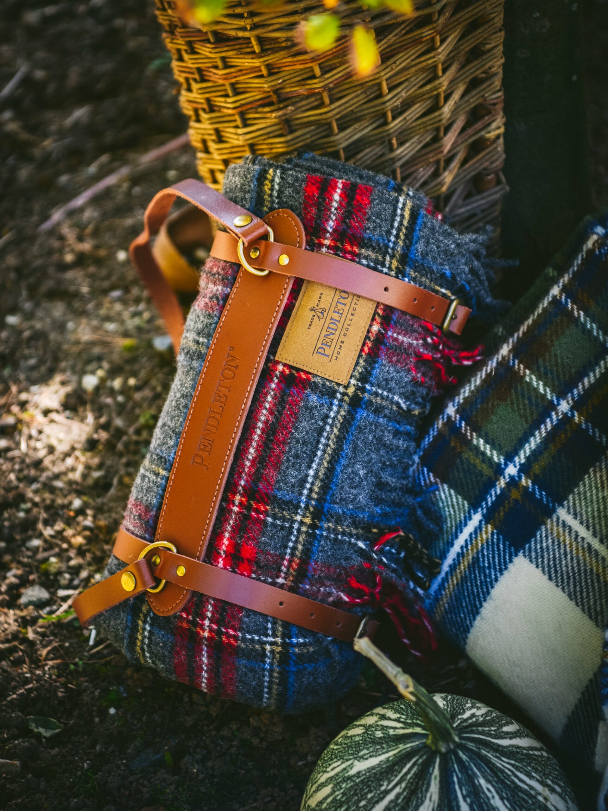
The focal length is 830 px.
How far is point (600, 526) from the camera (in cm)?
54.5
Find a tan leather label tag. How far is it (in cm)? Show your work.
Location: (326, 331)
Opposite edges: (307, 371), (345, 290)
Span in the image = √((345 - 307)² + (371 - 290)²) = 89 px
True span ≈ 6.1 cm
Depth = focal length · true span / span in the image = 830 · 6.1 / 89 = 56.9 cm
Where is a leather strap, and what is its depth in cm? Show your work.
Location: (222, 412)
Opposite edges: (157, 613), (284, 211)
Span in the image = √((284 - 157)² + (613 - 211)²) = 422 px
True span ≈ 28.8 cm
Depth = focal length · true span / span in the image = 830 · 28.8 / 422 = 56.6 cm
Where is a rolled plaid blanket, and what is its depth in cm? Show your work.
Location: (310, 450)
Opposite edges: (245, 701), (383, 178)
Span in the image = √((383 - 245)² + (701 - 178)²) = 541 px
True span ≈ 37.1 cm
Depth = focal length · true span / span in the image = 830 · 37.1 / 541 = 56.9 cm
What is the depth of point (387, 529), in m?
0.58
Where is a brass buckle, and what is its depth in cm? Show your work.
Location: (245, 260)
Opposite edges: (246, 269), (266, 225)
Span in the image = √((266 - 246)² + (269 - 225)²) = 48 px
True span ≈ 3.3 cm
Depth = focal length · true span / span in the image = 830 · 3.3 / 48 = 57.1 cm
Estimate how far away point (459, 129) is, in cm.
62.4
